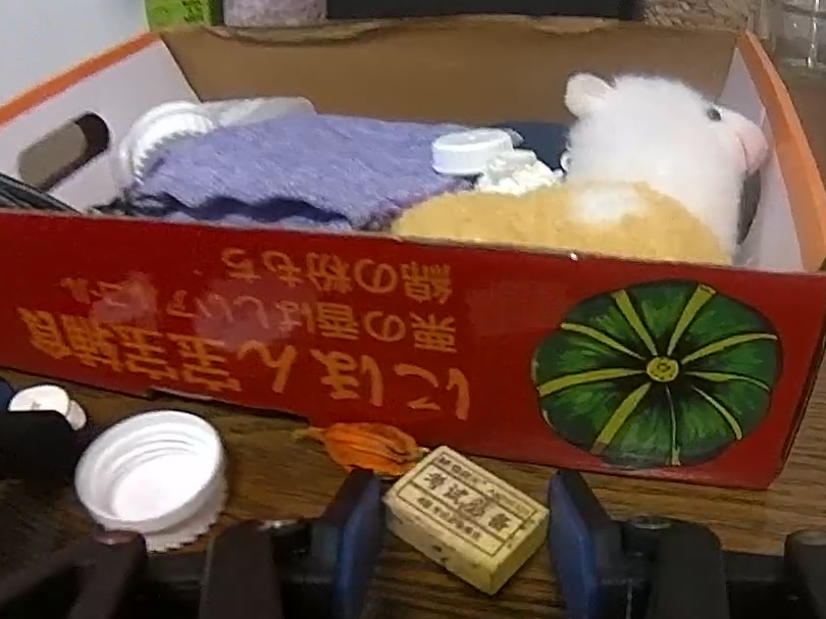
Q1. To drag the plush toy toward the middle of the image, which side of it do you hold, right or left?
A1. left

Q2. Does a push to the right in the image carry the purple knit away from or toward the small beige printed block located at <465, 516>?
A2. toward

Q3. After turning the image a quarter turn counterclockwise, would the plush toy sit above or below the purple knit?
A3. above

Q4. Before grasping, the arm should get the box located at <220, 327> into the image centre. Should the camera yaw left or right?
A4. left

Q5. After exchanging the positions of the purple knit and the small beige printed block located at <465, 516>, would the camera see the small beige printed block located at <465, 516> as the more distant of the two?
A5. yes

